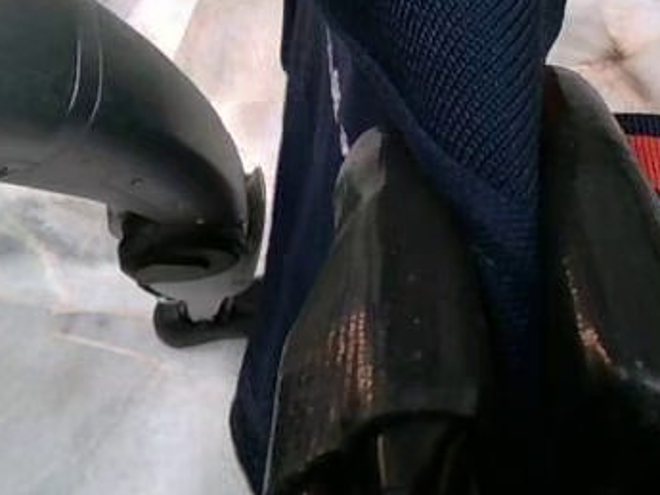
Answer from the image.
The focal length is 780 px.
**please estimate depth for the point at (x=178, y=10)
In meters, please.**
1.044

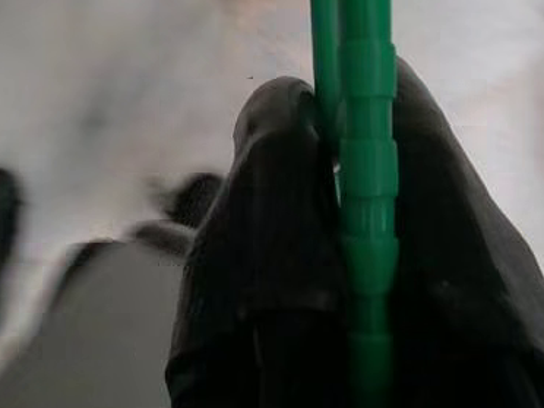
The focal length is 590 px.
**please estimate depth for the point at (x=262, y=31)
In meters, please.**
0.604

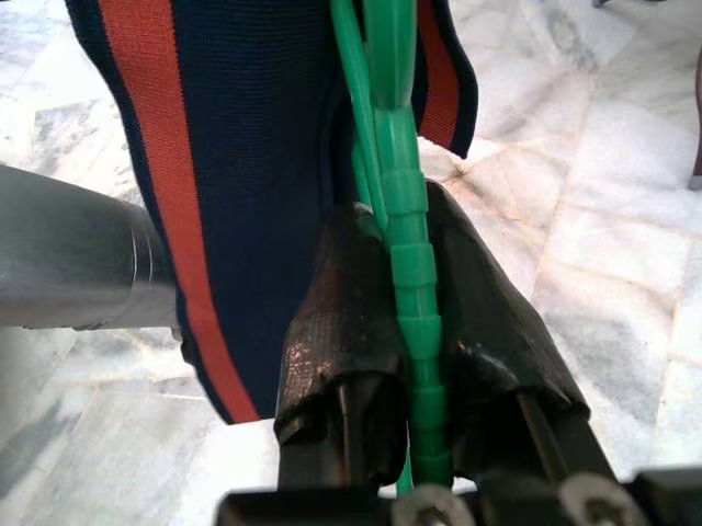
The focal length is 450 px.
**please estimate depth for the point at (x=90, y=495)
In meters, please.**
0.772

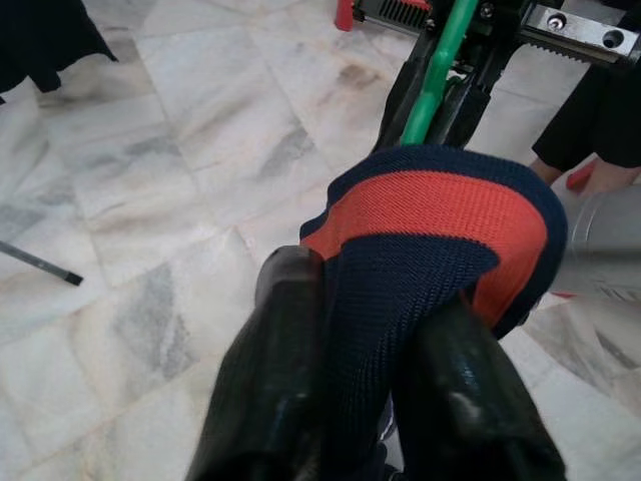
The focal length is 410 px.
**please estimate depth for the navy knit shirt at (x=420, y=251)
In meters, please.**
0.066

